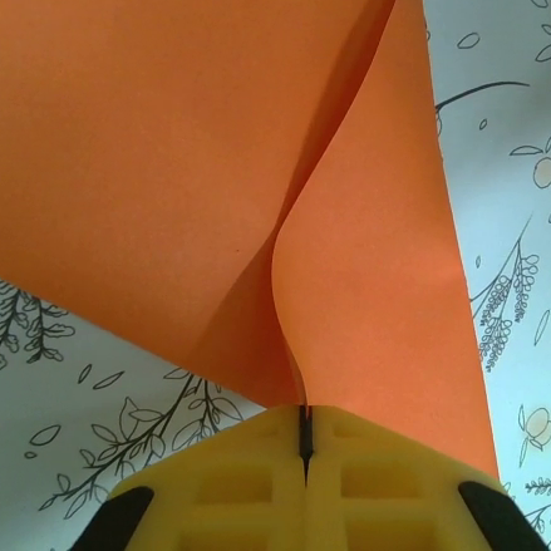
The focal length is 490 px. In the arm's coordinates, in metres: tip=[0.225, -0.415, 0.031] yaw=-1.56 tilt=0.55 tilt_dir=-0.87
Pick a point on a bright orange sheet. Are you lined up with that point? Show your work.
Bright orange sheet: pixel (173, 142)
Where the gripper would land: (282, 406)
Error right in the picture ≈ -0.020 m
Error up in the picture ≈ 0.054 m
Picture right, in the arm's axes = (cos(yaw), sin(yaw)) = (cos(-1.56), sin(-1.56)) = (0.011, -1.000)
Picture up, in the arm's axes = (-sin(yaw), cos(yaw)) = (1.000, 0.011)
Move = error right * picture right + error up * picture up = -0.020 * (0.011, -1.000) + 0.054 * (1.000, 0.011) = (0.054, 0.021) m
Goal = tip + move = (0.225, -0.415) + (0.054, 0.021) = (0.279, -0.394) m
Distance to move = sqrt(0.054^2 + 0.021^2) = 0.058 m
Lined up (within 0.02 m)? 0.058 >= 0.02, so no
